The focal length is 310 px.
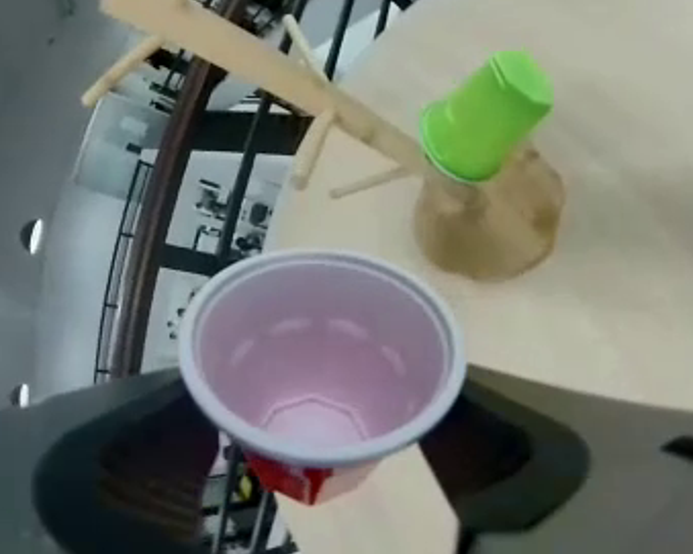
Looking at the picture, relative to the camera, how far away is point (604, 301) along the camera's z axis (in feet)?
0.716

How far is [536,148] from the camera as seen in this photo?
264mm

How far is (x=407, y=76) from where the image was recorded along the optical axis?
15.67 inches

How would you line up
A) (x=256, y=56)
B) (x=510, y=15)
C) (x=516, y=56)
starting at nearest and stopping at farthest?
(x=256, y=56) → (x=516, y=56) → (x=510, y=15)

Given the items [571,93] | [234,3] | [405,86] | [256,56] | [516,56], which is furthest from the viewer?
[234,3]

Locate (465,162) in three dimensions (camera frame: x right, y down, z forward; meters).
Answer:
(0.086, -0.079, 0.203)

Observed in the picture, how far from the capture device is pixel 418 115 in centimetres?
37.9

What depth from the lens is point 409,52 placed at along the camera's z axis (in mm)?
400

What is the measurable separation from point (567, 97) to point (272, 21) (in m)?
4.104

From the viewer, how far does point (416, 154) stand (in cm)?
21.4

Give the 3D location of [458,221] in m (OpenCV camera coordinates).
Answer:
(0.118, -0.055, 0.312)

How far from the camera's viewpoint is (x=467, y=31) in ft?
1.069

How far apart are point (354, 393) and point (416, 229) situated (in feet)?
0.887

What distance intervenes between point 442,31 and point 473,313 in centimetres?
39.6

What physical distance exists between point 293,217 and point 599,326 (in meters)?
0.490

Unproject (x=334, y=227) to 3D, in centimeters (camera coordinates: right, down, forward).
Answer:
(-1.9, -7.6, 47.8)

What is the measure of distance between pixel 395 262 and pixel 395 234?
37 mm

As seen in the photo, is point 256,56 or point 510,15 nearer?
point 256,56

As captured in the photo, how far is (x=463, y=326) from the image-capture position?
1.019 ft

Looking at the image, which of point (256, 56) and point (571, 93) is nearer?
point (256, 56)

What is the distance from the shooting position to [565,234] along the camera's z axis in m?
0.245

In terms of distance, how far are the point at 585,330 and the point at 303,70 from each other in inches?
11.27
